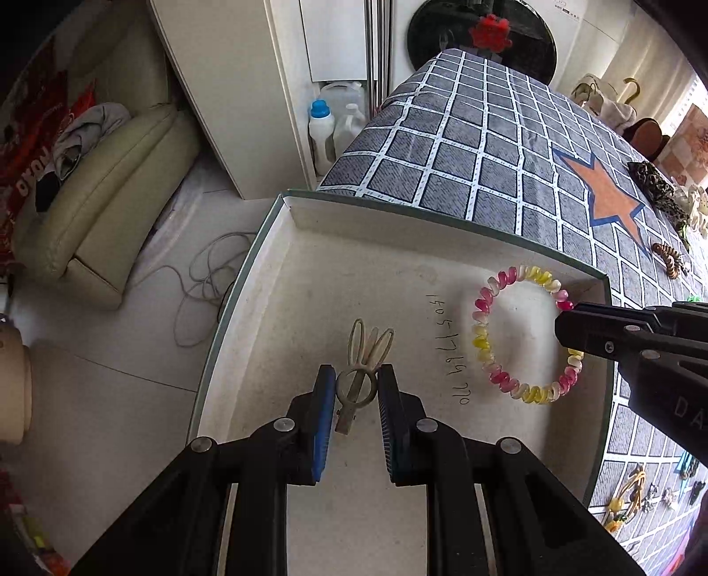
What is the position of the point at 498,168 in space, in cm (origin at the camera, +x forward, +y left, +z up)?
(19.5, -12.4, 11.7)

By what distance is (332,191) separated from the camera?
0.187m

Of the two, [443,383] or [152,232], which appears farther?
[152,232]

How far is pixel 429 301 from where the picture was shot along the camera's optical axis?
6.12 inches

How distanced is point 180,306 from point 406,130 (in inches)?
33.94

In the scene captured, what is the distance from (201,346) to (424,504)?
79.6 centimetres

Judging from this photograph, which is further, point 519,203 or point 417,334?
point 519,203

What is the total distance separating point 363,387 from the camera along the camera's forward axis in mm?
141

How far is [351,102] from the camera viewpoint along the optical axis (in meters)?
0.746

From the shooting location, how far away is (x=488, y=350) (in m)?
0.135

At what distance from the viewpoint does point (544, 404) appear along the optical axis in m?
0.131

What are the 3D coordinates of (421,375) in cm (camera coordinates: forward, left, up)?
(14.2, -3.5, -4.0)

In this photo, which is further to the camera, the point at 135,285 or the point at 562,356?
the point at 135,285

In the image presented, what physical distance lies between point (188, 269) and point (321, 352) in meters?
0.883

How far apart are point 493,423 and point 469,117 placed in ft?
0.922

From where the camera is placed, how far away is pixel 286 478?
63 mm

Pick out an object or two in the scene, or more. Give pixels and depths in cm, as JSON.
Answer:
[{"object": "off-white box floor", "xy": [310, 310], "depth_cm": 15.8}, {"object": "beige rabbit-ear hair clip", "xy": [365, 363], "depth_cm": 14.2}]

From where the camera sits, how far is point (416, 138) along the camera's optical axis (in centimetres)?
20.7
